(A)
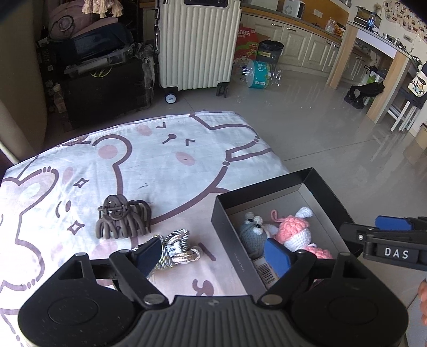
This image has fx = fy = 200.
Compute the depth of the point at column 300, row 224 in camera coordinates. 26.7 centimeters
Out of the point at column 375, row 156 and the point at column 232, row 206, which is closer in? The point at column 232, row 206
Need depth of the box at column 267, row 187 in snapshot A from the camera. 30.6 centimeters
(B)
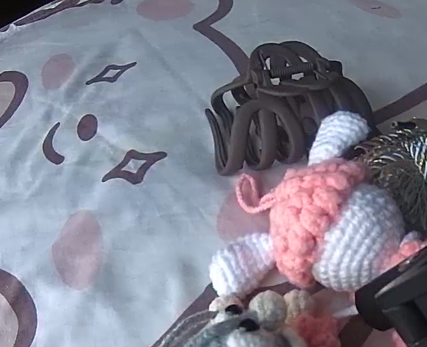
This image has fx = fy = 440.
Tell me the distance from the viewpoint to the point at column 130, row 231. 22.0 centimeters
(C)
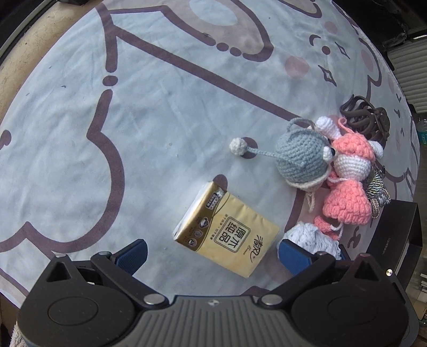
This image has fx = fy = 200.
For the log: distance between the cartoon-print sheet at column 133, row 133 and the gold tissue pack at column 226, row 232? 11.2 centimeters
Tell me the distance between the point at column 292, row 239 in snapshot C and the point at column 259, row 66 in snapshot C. 17.9 centimeters
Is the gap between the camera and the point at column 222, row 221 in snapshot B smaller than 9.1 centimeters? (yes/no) No
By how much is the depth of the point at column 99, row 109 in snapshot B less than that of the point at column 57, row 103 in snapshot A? 26.3 centimeters
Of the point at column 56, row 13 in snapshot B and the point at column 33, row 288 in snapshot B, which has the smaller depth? The point at column 33, row 288 in snapshot B
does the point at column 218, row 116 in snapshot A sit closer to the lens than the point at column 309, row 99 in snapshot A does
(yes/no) Yes
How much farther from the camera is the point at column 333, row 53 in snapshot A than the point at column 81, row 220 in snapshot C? 122.7 centimeters
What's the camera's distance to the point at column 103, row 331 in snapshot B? 18.8 centimeters
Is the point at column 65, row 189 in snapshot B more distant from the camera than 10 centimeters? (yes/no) Yes
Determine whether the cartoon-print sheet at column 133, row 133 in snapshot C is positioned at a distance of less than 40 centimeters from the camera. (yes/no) Yes
